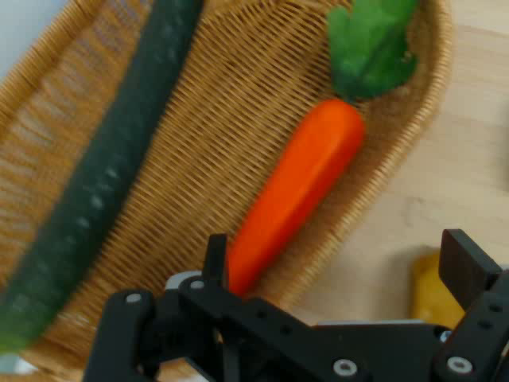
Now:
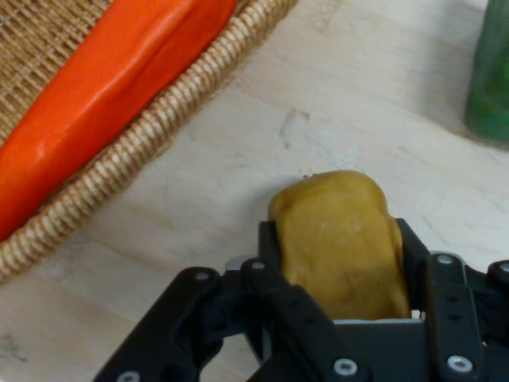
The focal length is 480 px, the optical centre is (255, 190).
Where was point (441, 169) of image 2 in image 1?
out of view
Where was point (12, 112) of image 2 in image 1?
[223, 219]
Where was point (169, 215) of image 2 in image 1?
[332, 280]
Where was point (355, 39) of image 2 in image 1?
[452, 139]
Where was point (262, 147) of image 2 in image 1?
[391, 227]
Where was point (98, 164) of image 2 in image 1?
[306, 269]
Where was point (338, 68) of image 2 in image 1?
[441, 163]
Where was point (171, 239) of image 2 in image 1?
[336, 297]
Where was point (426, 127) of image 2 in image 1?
out of view
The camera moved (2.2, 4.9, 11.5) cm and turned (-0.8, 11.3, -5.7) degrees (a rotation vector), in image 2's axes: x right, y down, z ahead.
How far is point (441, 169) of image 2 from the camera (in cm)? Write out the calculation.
Match in image 1: out of view, so can't triangulate
Depth ≈ 23.8 cm
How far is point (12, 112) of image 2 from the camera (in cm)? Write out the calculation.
Match in image 1: (223, 219)
Lens distortion: small
Corrected for the turn = (223, 219) rotated by (0.8, -11.3, 5.7) degrees = (123, 205)
Disparity in x = 123 − 12 = 111 px
Pixels from centre = 123 − 255 = -132 px
Depth = (focal length × move right − pixels from centre × move ahead) / disparity = (480 × 2.2 − (-132) × 11.5) / 111 = (1056 − (-1518)) / 111 = 2574 / 111 = 23.2 cm
